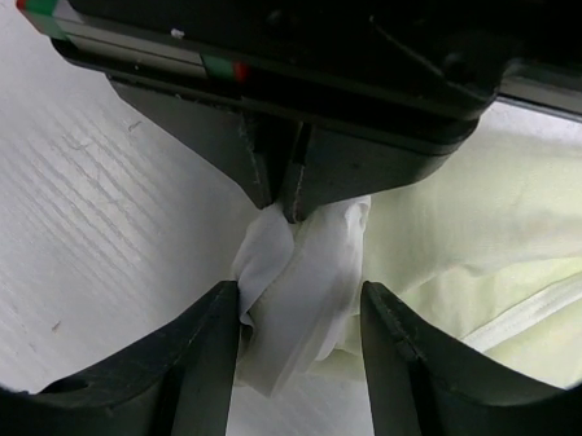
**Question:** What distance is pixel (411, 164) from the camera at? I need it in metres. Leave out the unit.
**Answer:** 0.078

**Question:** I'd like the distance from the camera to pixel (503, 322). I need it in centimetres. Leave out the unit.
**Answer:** 18.0

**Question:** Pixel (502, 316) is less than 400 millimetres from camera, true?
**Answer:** Yes

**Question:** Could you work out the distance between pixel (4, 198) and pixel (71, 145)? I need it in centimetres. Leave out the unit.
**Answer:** 2.5

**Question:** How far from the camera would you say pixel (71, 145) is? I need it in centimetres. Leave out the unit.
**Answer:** 14.8

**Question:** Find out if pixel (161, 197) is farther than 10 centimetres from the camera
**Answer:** Yes

